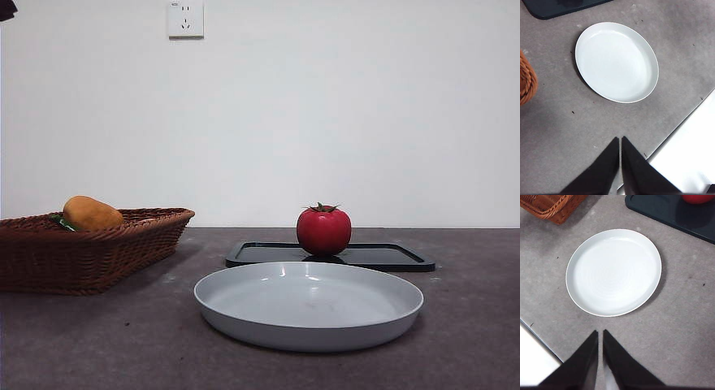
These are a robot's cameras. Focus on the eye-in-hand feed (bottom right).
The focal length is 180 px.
[request] What's the actual width across the plate near [613, 272]?
[reply] About 7.3 in
[request] Distance of the dark tray near [669, 213] from the lens?
[reply] About 14.7 in
